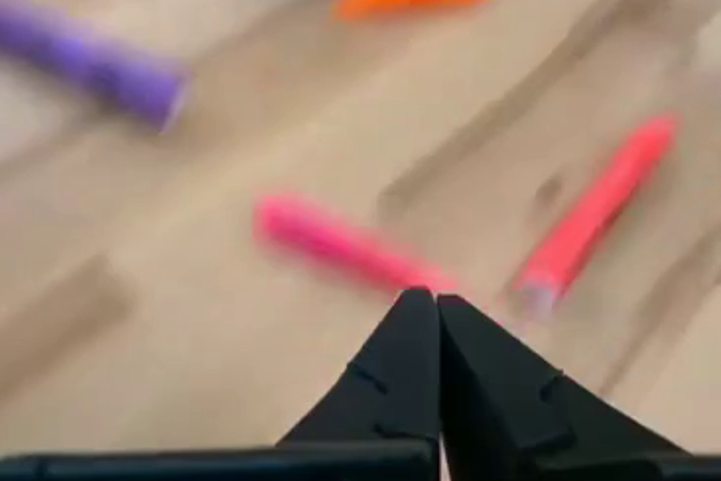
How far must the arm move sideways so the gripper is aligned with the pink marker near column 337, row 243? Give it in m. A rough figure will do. Left 0.03 m
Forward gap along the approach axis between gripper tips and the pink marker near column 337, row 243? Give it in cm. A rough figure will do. Roughly 12 cm
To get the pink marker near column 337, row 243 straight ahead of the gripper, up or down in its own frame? Down
